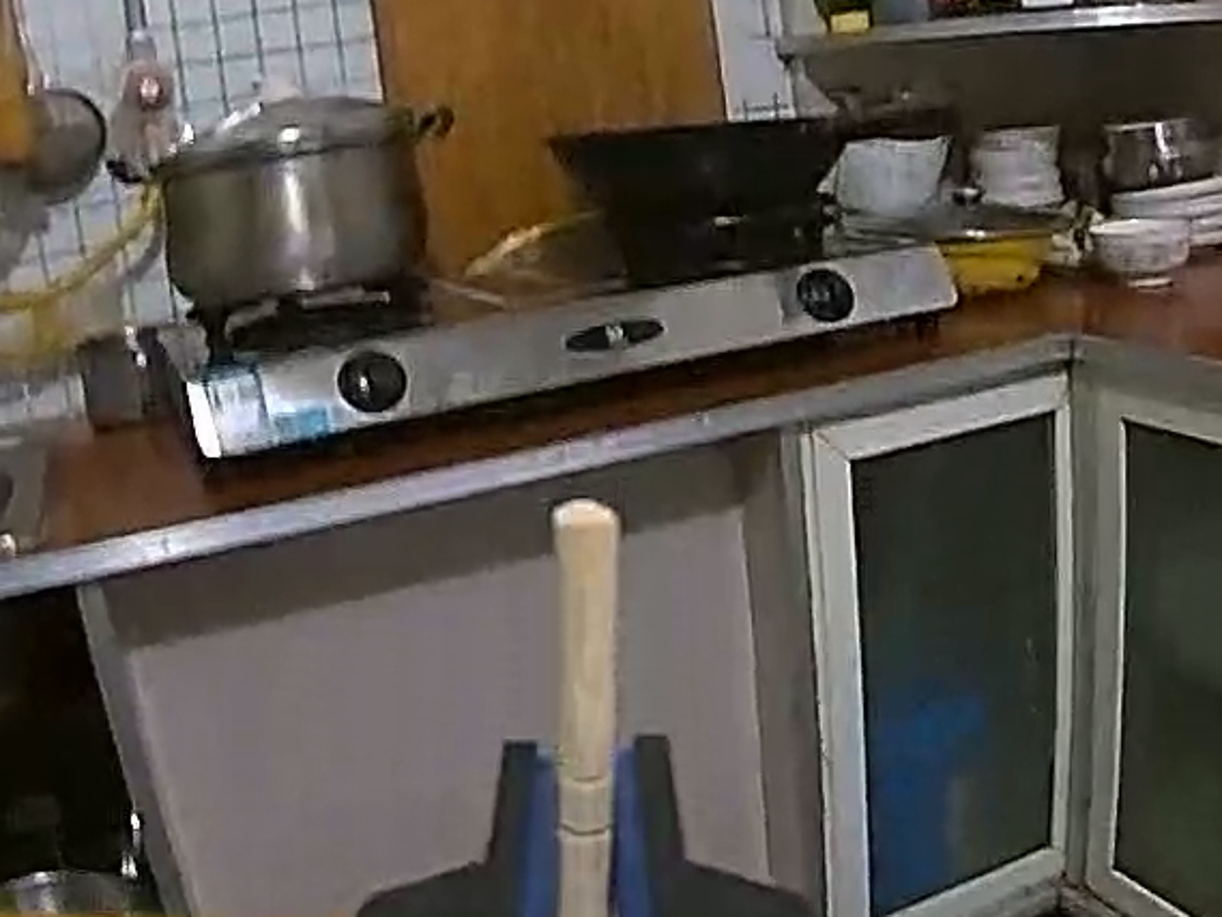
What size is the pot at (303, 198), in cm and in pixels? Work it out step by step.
Actual size ≈ 22.9 cm
Edges: (164, 220), (416, 180)
Size in the image = √((416 − 164)² + (220 − 180)²) = 255 px
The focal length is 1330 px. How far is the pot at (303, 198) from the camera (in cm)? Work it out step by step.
Distance = focal length × actual size ÷ size in the image = 1330 × 22.9 ÷ 255 = 119.4 cm
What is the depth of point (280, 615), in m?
1.027
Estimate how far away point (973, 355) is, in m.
1.169
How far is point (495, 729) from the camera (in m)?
1.133
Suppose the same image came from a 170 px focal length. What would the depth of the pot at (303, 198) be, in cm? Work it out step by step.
Distance = focal length × actual size ÷ size in the image = 170 × 22.9 ÷ 255 = 15.3 cm
